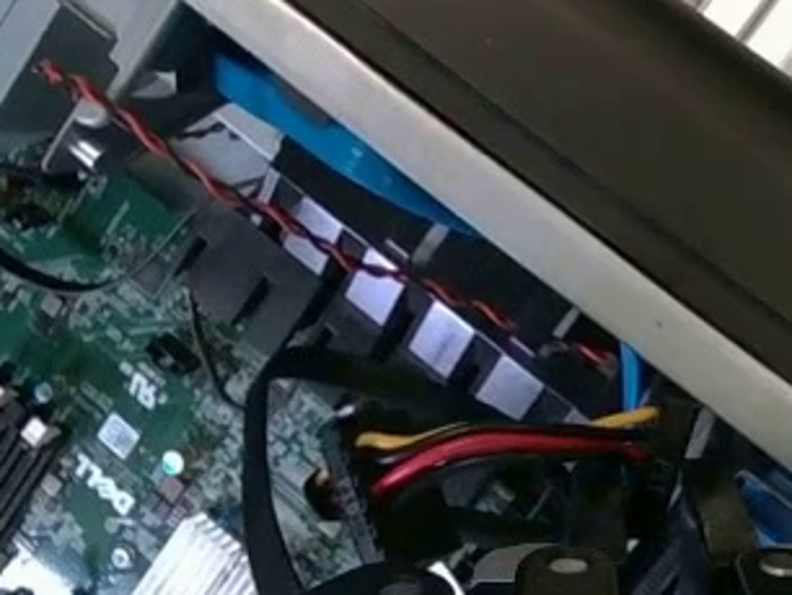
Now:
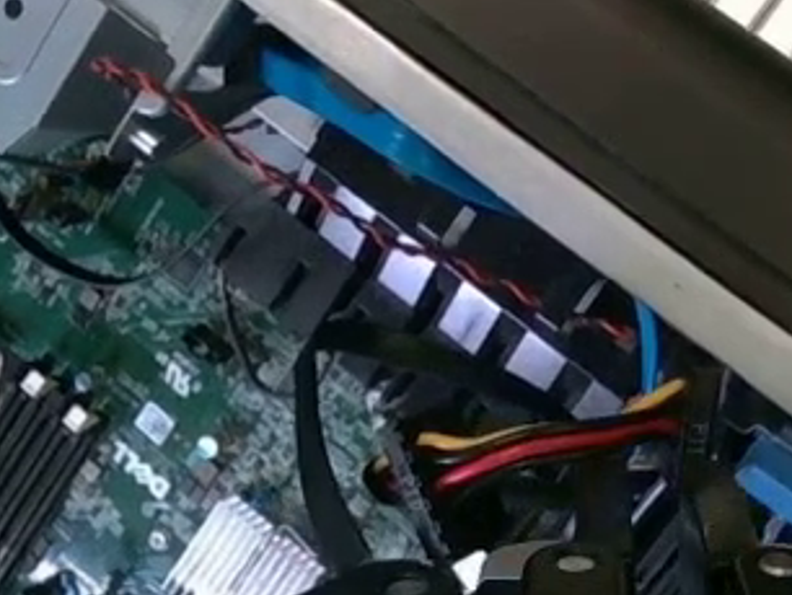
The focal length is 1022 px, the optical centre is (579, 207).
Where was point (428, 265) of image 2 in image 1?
[395, 286]
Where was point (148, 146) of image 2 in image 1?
[90, 157]
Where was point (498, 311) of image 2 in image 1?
[471, 333]
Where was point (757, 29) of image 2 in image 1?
[748, 35]
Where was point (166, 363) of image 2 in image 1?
[131, 373]
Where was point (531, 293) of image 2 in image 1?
[505, 315]
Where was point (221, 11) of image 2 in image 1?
[167, 14]
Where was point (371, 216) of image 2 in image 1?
[335, 232]
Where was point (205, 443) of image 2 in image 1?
[171, 458]
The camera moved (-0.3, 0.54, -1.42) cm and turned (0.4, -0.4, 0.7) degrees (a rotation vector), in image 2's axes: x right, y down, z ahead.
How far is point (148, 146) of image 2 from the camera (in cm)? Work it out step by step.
Same point in image 1: (90, 157)
Lens distortion: small
With the camera's turn undone = (90, 157) rotated by (-0.4, 0.4, -0.7) degrees = (98, 170)
Disparity in x = 98 - 148 = -50 px
Pixels from centre = 98 - 579 = -481 px
Depth = (focal length * move right - pixels from centre * move ahead) / disparity = (1022 * (-0.3) - (-481) * (-1.42)) / (-50) = (-306.6 - 683.02) / (-50) = -989.62 / (-50) = 19.8 cm
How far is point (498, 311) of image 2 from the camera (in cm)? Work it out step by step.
Same point in image 1: (471, 333)
Lens distortion: small
With the camera's turn undone = (471, 333) rotated by (-0.4, 0.4, -0.7) degrees = (480, 341)
Disparity in y = 341 - 311 = 30 px
Pixels from centre = 341 - 207 = 134 px
Depth = (focal length * move down - pixels from centre * move ahead) / disparity = (1022 * 0.54 - 134 * (-1.42)) / 30 = (551.88 - (-190.28)) / 30 = 742.16 / 30 = 24.7 cm
